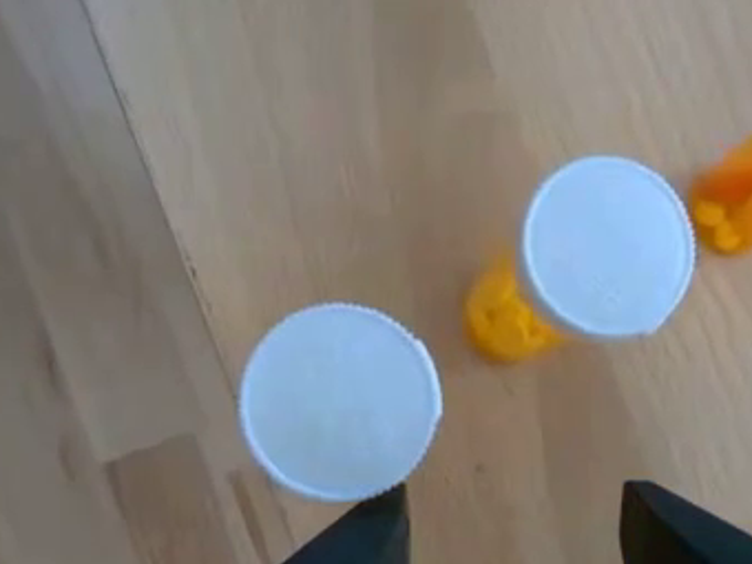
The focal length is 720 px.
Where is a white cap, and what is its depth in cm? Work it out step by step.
Position in the image: (339, 394)
Endpoints: (247, 372), (432, 434)
Size in pixels = √((432 - 247)² + (434 - 372)²) = 195 px
Physical size ≈ 2.5 cm
Depth = focal length × physical size / size in pixels = 720 × 2.5 / 195 = 9.2 cm
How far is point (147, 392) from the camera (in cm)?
29.0
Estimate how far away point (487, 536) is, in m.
0.159
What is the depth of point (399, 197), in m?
0.162
